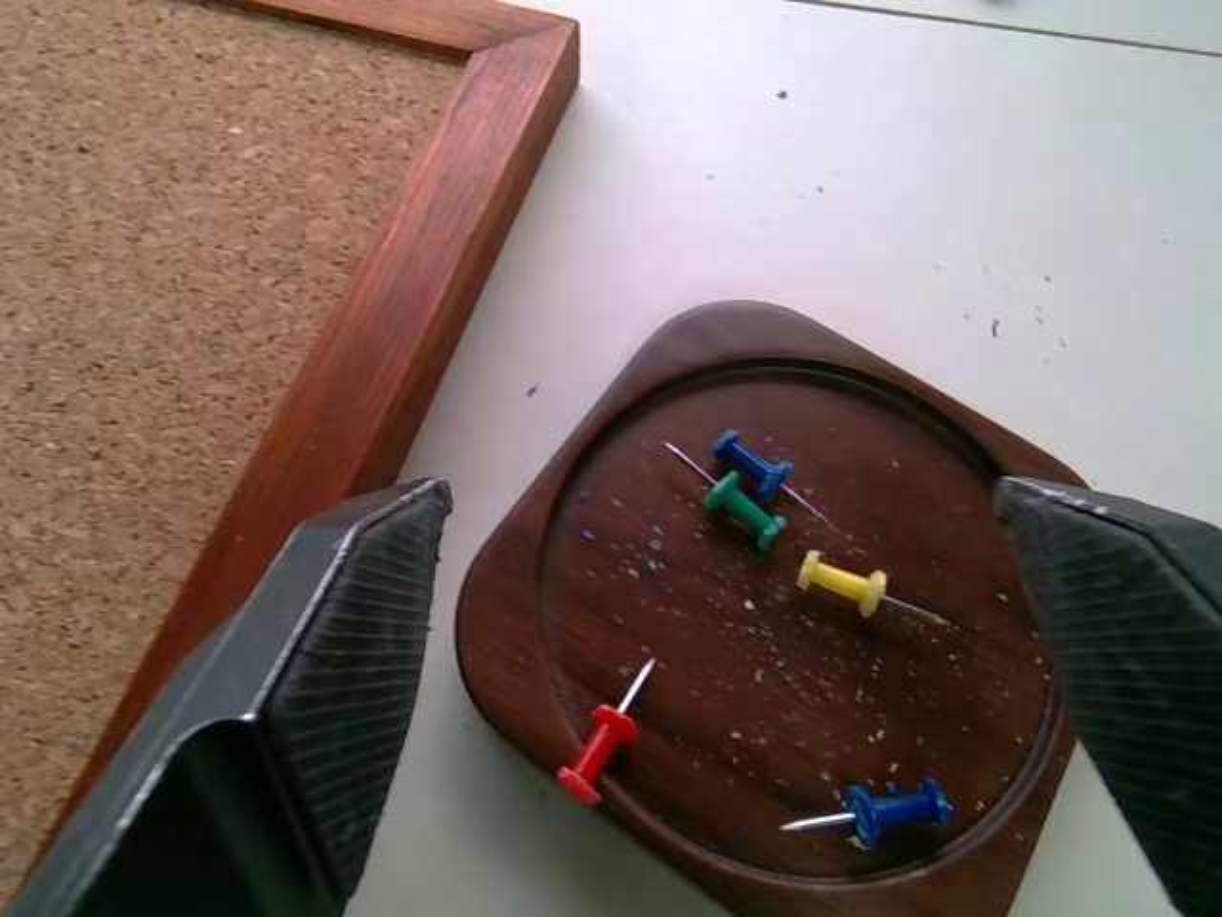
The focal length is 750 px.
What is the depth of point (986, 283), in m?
0.162
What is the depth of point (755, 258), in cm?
16.4
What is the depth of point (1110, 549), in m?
0.077
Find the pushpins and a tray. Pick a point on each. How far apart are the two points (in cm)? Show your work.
Pushpins: at (841, 579), depth ≈ 12.6 cm
Tray: at (499, 612), depth ≈ 12.3 cm
Difference in the image plane ≈ 5.7 cm
Depth difference = 12.6 − 12.3 = 0.3 cm
Total distance = √(difference in the image plane² + depth difference²) = √(5.7² + 0.3²) = 5.7 cm
